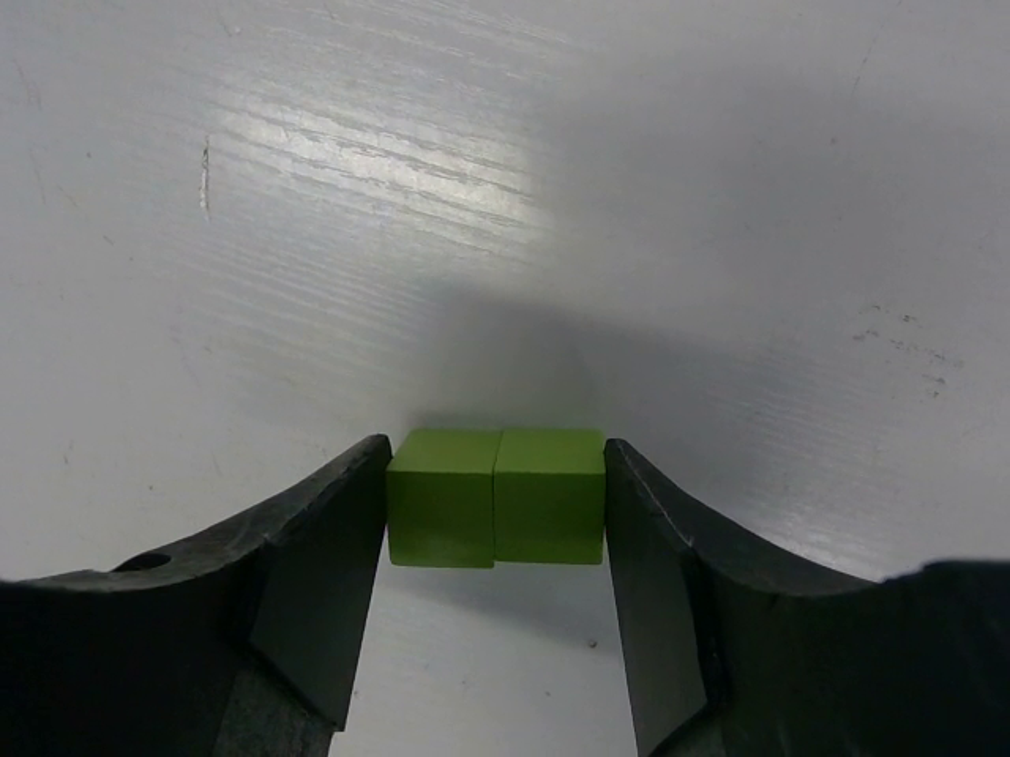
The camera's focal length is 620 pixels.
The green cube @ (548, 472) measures 0.024 m across.
